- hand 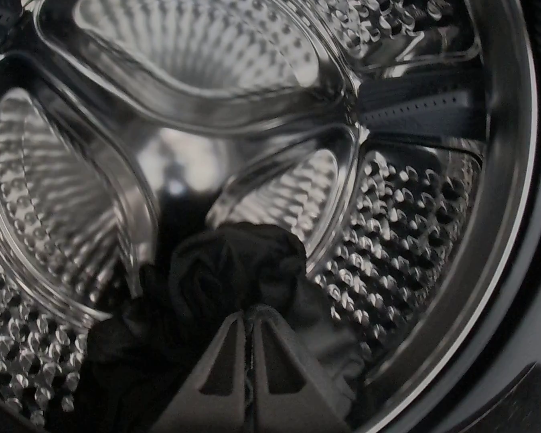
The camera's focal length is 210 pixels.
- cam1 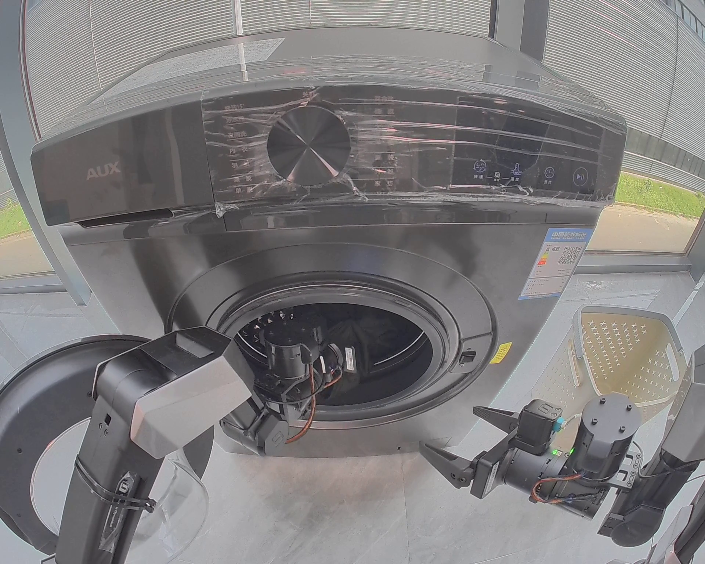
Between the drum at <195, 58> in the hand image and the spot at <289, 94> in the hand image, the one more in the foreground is the drum at <195, 58> in the hand image.
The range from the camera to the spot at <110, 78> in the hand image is 124mm.
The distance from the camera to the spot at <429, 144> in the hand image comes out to 202mm.
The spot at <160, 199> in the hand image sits 169mm from the camera.
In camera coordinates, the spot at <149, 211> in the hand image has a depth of 168mm.
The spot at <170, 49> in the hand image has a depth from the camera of 149mm.
